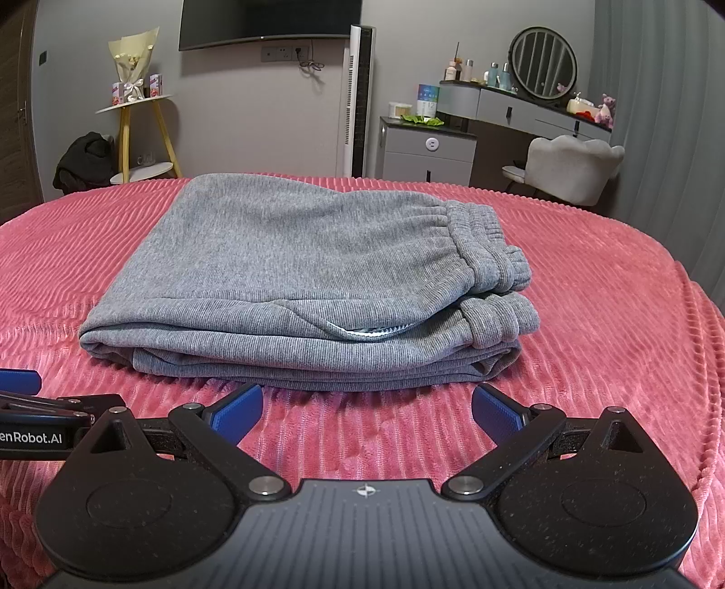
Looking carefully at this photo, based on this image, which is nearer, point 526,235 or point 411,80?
point 526,235

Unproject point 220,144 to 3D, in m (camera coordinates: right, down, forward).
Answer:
(-0.835, -0.915, 1.635)

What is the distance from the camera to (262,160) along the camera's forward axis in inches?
67.62

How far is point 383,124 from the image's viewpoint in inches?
53.81

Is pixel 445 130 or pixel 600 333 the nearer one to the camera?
pixel 600 333

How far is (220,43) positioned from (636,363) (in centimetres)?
197.3

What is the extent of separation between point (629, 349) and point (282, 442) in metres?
0.316

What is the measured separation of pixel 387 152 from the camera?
4.356 ft

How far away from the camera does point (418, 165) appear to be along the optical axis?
1.360 m

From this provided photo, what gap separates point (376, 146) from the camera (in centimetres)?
157.6

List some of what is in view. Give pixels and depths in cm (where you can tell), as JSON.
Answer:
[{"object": "bulky elastic waistband", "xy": [489, 254]}, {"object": "pink ribbed bedspread", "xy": [611, 317], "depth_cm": 29.9}, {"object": "grey pants", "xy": [293, 272]}]

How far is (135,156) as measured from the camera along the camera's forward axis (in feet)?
5.078

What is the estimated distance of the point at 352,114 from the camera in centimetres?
136.6

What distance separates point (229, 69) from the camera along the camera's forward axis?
1.388 m

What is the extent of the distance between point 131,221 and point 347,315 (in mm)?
443

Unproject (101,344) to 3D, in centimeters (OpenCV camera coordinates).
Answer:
(-20.5, 2.9, 20.1)

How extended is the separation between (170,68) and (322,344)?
2077 mm
